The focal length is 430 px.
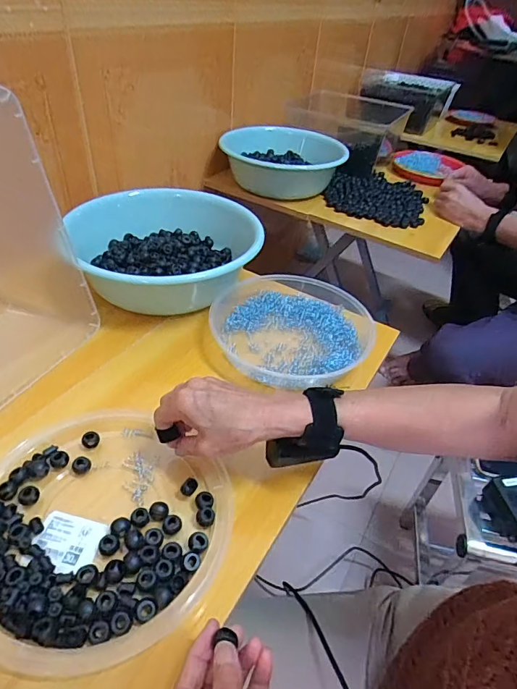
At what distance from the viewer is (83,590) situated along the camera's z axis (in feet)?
1.11

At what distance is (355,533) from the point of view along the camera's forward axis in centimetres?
90.8

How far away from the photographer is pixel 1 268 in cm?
59.4

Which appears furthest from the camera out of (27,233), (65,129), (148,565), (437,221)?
(437,221)

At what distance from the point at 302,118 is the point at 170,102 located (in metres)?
0.38

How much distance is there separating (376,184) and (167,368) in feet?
2.62

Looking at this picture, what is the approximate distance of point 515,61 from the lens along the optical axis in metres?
1.73

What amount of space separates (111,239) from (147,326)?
0.653 ft

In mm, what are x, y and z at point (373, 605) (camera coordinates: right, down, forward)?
(127, 290, 472)

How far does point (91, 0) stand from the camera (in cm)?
64.4

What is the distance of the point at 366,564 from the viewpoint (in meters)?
0.85

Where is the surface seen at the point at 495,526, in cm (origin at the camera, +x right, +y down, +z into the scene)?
(33.6, 25.8, 60.3)

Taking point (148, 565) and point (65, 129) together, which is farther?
point (65, 129)

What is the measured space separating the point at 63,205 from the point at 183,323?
0.33 m

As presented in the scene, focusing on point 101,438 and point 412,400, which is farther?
point 101,438

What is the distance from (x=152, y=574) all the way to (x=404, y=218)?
87.2 centimetres

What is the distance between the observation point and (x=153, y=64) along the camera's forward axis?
899 millimetres

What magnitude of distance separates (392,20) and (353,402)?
1.98 metres

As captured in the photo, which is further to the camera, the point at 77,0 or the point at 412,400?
the point at 77,0

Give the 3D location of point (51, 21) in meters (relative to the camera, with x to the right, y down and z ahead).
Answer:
(-0.287, -0.450, 0.591)

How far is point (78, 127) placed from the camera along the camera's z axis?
0.70 metres

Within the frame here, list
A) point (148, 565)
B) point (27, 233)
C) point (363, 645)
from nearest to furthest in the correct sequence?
point (148, 565), point (363, 645), point (27, 233)

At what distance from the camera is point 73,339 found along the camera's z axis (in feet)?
1.92
